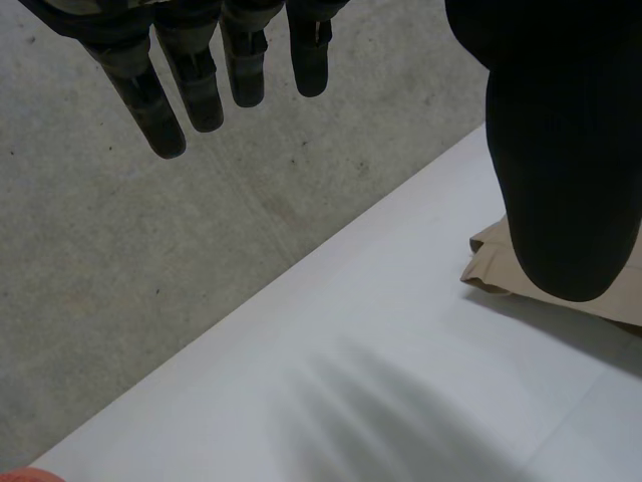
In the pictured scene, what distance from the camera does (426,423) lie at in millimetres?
232

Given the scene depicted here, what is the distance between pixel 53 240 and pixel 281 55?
46.4cm

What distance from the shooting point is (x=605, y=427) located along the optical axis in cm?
17.5

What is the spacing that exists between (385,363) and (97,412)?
51.9cm

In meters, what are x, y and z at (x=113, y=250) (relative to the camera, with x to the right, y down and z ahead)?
(-0.317, 0.009, 0.597)

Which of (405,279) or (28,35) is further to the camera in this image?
(28,35)

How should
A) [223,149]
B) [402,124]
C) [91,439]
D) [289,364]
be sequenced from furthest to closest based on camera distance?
1. [402,124]
2. [223,149]
3. [91,439]
4. [289,364]

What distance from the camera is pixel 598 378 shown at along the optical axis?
19.7cm

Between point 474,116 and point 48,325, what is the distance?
2.843ft

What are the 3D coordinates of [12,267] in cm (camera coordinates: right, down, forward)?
(-43.7, 3.3, 55.1)

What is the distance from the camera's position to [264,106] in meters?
0.670

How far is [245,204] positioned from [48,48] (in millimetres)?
350

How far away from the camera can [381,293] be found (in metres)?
0.407

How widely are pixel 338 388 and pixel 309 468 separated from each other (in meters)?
0.068

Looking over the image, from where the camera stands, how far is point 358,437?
0.253 meters

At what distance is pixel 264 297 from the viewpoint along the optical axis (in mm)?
632

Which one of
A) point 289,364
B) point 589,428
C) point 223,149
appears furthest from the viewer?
point 223,149

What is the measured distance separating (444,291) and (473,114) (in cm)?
62.4

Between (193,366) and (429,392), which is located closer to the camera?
(429,392)

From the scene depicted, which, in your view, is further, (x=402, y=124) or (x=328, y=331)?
(x=402, y=124)

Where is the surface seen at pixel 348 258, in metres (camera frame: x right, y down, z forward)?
(0.038, 0.020, 0.560)

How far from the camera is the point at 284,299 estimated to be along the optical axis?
566 mm

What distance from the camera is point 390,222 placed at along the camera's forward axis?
23.34 inches
